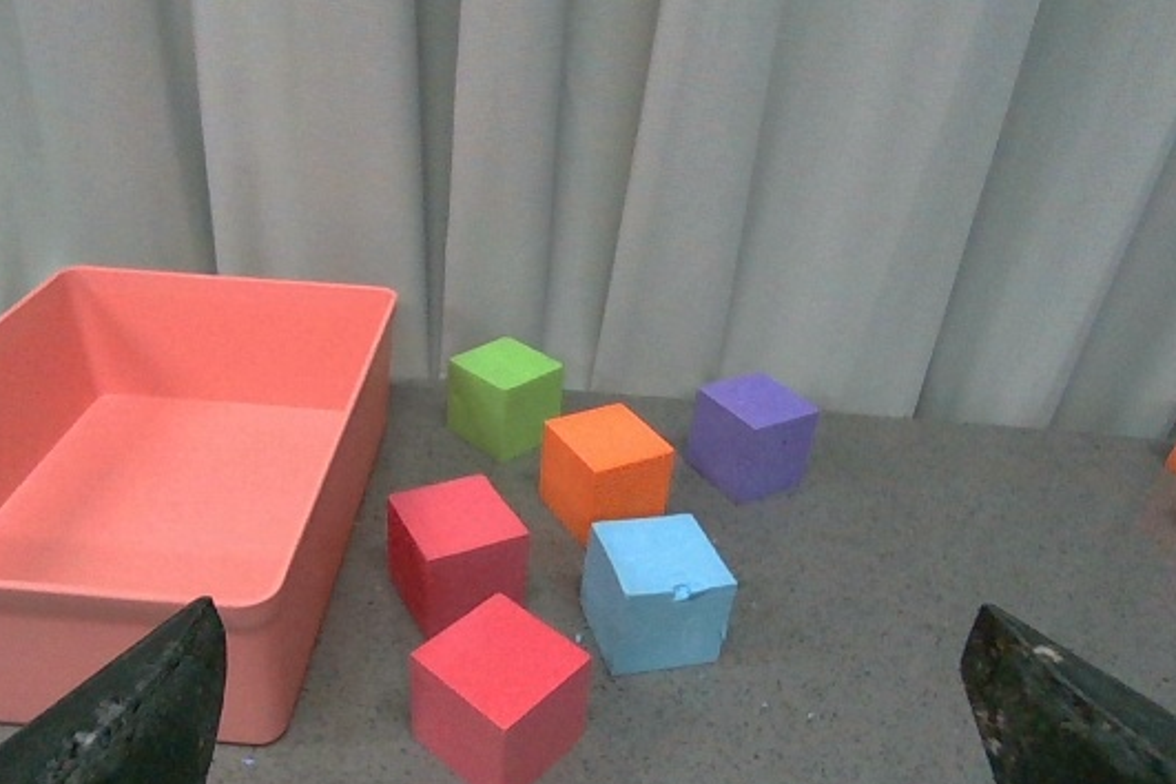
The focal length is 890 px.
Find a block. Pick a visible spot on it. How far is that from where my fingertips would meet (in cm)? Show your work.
Where the fingertips would meet: pixel (583, 657), depth ≈ 10.2 cm
Block: pixel (499, 685), depth ≈ 38.0 cm
Forward = object depth - fingertip depth = 38.0 - 10.2 = 27.8 cm
Right of the fingertips ≈ -1.2 cm
Down from the fingertips ≈ 7.1 cm
Straight-line distance = sqrt(forward^2 + right^2 + down^2) = sqrt(27.8^2 + (-1.2)^2 + 7.1^2) = 28.7 cm
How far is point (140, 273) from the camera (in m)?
0.62
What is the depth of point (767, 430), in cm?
57.7
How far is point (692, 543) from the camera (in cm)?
46.7
